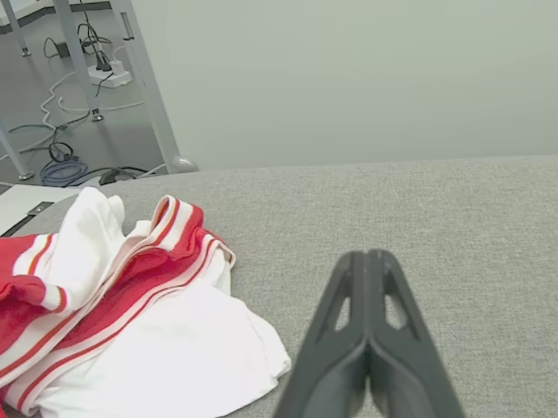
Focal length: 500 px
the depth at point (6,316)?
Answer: Roughly 10.2 inches
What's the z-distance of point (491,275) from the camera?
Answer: Roughly 11.6 inches
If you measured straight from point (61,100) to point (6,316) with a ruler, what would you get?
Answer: Roughly 70.9 inches
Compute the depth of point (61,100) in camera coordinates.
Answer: Roughly 74.3 inches
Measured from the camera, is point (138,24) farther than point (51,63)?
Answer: No
